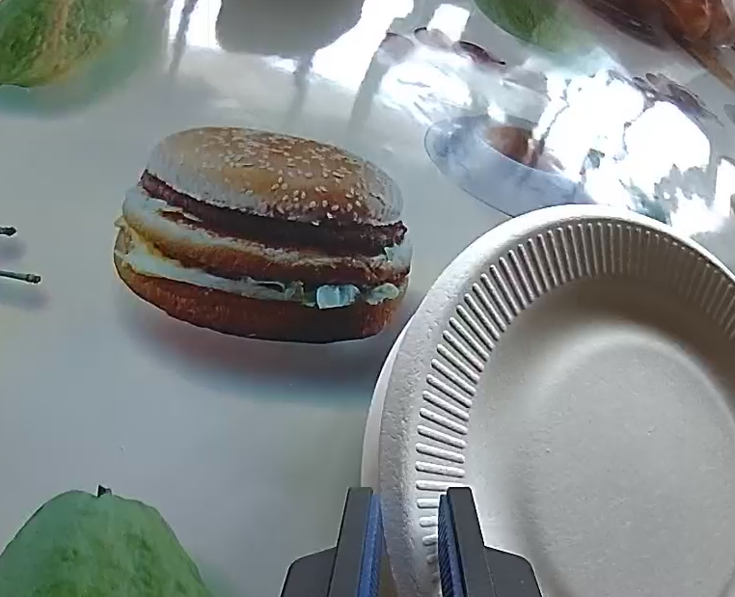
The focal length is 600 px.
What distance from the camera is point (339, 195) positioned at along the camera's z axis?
202mm

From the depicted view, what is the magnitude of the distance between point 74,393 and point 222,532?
0.174 feet

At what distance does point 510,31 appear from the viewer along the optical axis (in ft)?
1.015

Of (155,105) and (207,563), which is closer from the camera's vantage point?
(207,563)

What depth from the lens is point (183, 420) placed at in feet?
0.483

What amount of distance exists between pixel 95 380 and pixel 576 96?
0.268 metres

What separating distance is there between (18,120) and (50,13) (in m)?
0.069

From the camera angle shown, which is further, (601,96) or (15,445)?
(601,96)

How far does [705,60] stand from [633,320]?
1.275 feet

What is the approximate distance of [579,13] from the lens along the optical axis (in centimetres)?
36.3

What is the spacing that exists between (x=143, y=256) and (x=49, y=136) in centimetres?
6.3

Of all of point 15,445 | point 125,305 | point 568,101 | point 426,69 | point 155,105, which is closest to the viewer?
point 15,445

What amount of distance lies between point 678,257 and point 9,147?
0.229 m

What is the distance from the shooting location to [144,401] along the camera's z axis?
146mm

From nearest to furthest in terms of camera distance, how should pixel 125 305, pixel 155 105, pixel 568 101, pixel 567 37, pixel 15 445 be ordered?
1. pixel 15 445
2. pixel 125 305
3. pixel 155 105
4. pixel 568 101
5. pixel 567 37

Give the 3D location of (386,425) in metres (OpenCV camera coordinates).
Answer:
(0.004, 0.029, 0.131)

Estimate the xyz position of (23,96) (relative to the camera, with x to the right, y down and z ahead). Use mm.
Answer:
(-127, -77, 184)

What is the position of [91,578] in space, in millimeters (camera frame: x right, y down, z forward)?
(-67, 65, 119)

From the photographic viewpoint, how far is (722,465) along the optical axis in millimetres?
164

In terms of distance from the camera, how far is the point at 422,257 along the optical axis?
0.654 feet

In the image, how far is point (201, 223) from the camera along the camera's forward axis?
18.0 cm

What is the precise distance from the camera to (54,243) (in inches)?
6.32

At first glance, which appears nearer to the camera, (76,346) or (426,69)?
(76,346)
